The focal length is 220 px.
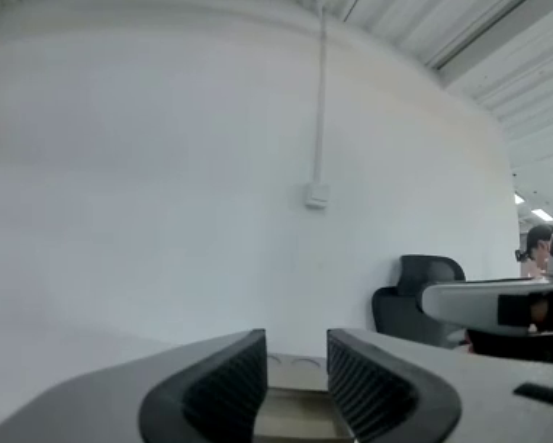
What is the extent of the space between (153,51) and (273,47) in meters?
0.608

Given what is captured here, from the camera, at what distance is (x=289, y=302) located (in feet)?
2.483

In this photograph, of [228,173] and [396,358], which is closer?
[396,358]

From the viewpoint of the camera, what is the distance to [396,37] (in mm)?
1230

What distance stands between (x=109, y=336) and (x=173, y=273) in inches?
12.35

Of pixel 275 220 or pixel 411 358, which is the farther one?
pixel 275 220

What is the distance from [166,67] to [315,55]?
77.7 centimetres

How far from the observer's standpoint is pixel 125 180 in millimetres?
718

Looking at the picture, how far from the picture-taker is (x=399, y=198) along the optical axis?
3.169 feet

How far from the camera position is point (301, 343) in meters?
0.733

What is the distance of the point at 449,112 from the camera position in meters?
1.271

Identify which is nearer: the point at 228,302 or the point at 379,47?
the point at 228,302

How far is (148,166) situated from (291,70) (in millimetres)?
806

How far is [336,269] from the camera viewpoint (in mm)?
821

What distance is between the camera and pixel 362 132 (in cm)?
99.2

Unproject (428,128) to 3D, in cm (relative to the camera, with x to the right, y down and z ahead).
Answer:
(96.5, -60.9, 114.7)

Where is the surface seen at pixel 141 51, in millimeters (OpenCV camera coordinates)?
(-673, -820, 833)
